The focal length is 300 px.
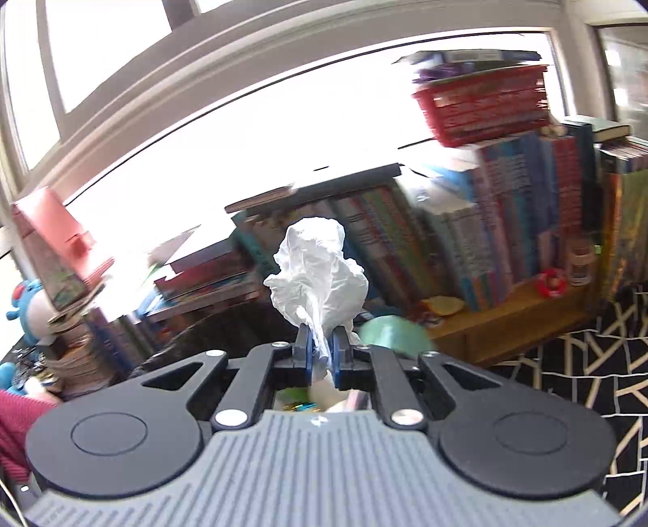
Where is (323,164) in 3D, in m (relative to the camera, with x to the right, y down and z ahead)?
(0.003, -0.145, 0.451)

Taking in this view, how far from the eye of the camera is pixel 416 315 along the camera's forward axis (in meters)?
0.423

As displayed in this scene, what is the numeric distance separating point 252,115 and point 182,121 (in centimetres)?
13.7

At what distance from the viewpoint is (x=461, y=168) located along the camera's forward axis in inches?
12.50

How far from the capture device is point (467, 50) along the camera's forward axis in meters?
0.268

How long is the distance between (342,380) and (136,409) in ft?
0.191

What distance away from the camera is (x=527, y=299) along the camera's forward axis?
363mm

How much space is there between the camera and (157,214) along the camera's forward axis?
612 millimetres

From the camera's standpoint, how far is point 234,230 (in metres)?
0.379

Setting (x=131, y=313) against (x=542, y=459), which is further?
(x=131, y=313)

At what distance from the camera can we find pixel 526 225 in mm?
351

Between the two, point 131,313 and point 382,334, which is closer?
point 382,334

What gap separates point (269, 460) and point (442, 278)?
41.3 cm

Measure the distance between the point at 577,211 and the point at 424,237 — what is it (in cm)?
25.4

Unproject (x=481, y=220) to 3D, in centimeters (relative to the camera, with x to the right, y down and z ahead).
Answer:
(19.7, -4.7, 33.2)

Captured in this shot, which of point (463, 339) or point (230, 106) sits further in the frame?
point (230, 106)

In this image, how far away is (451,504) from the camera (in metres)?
0.032
